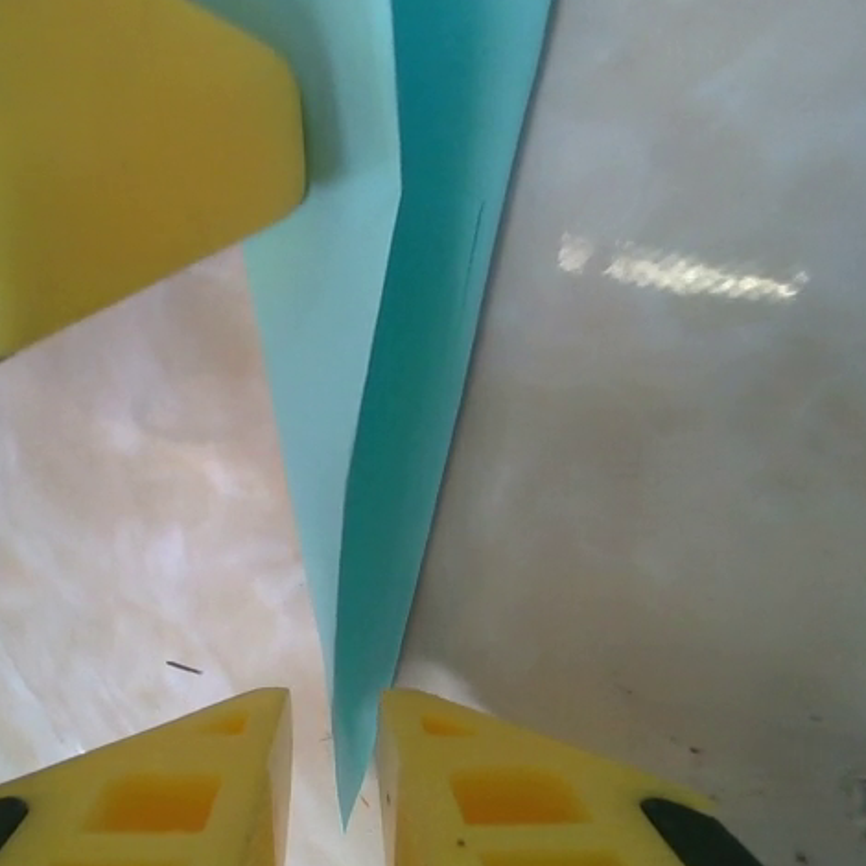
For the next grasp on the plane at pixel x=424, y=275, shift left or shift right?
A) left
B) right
B
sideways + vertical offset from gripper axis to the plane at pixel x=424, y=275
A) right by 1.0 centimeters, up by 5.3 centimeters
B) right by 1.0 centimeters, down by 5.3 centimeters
A
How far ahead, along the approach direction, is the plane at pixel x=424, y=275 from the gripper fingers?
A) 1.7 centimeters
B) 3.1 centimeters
A
